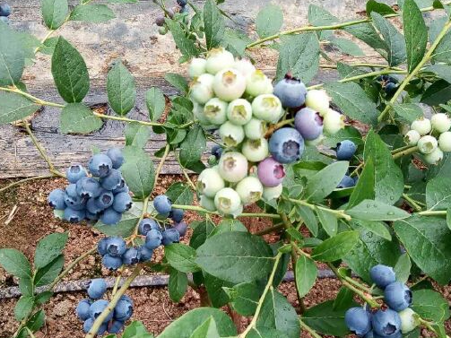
1. To grasp the blueberry seen at (286, 145), what opening width is needed in m?
around 0.015 metres
2. What is the true 3D distance from the blueberry seen at (286, 145) to the cluster of unripe berries seen at (251, 127) in m?
around 0.016 metres
3. What's the cluster of unripe berries seen at (251, 127)'s width in m?
around 0.060 metres
4. Determine whether the cluster of blueberries seen at (94, 191) is wider than 0.02 metres.
yes
